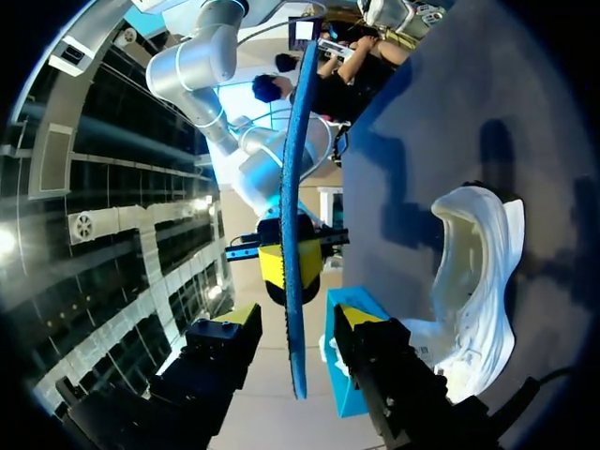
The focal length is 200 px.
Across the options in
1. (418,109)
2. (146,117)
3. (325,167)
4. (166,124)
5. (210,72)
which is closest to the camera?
(210,72)

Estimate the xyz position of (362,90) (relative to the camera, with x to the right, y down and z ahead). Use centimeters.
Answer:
(38.8, -84.0, 93.9)

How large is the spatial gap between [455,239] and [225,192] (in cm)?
236.2

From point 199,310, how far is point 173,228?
2966 millimetres

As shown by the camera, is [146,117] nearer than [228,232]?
No

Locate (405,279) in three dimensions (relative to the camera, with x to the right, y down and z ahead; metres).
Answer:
(0.253, 0.119, 0.409)

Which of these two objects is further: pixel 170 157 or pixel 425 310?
pixel 170 157

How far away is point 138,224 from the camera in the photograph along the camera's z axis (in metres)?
3.79

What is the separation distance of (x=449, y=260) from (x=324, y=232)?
15.4cm

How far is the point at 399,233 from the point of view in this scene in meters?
0.44

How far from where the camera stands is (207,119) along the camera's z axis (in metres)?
0.44

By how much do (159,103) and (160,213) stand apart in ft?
11.23

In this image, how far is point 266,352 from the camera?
2.12 metres

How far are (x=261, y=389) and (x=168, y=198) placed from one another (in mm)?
5513

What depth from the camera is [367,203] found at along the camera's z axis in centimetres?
65.7

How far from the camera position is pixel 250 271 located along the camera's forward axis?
254.1 cm

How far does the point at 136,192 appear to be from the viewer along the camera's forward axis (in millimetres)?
3702

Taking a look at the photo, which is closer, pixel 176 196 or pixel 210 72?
pixel 210 72

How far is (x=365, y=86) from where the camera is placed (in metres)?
0.91

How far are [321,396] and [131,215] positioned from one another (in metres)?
5.19

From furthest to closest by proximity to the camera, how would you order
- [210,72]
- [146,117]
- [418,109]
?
[146,117], [418,109], [210,72]

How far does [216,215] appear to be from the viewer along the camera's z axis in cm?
729.2

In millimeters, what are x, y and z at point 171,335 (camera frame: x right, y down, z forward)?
(-3672, 3055, 4267)
